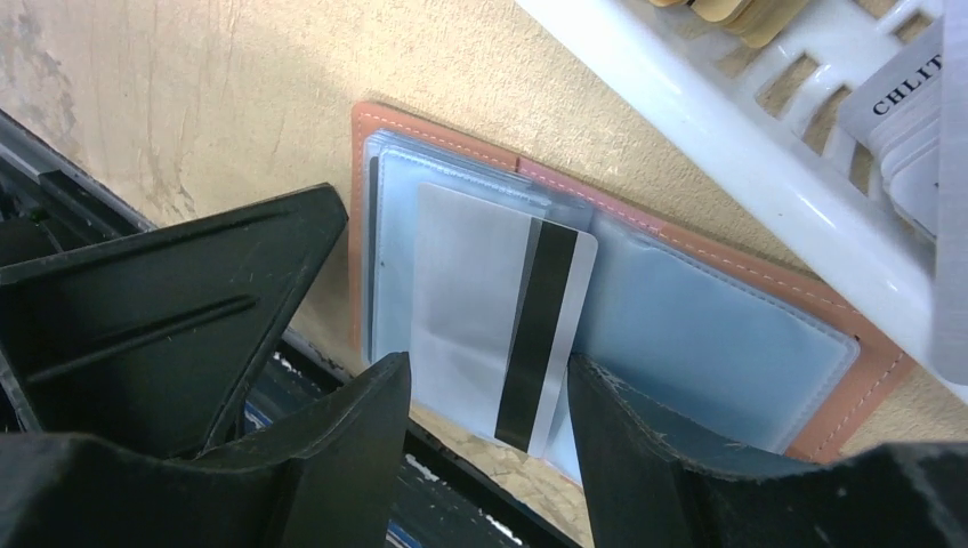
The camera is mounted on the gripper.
Fingertips: closer than 0.2 m to the white tray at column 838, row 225? -> Yes.
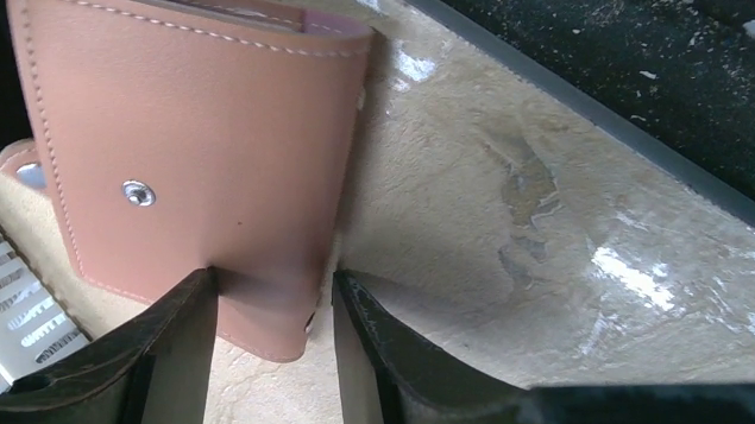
Fingertips: closer than 0.03 m to the card holder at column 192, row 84? -> No.
